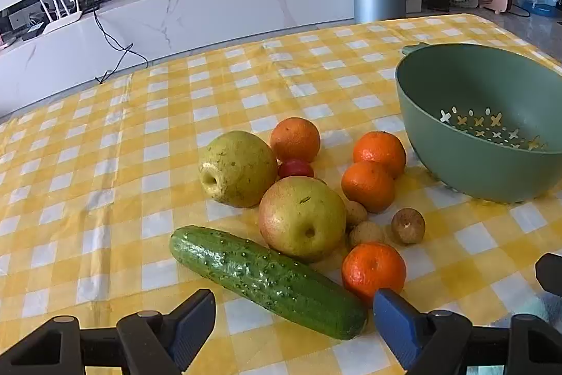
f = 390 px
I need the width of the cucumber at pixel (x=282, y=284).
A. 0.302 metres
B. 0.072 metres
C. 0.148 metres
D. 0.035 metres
D
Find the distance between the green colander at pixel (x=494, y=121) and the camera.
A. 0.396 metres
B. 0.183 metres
A
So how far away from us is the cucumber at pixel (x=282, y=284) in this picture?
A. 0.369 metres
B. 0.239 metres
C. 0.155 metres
B
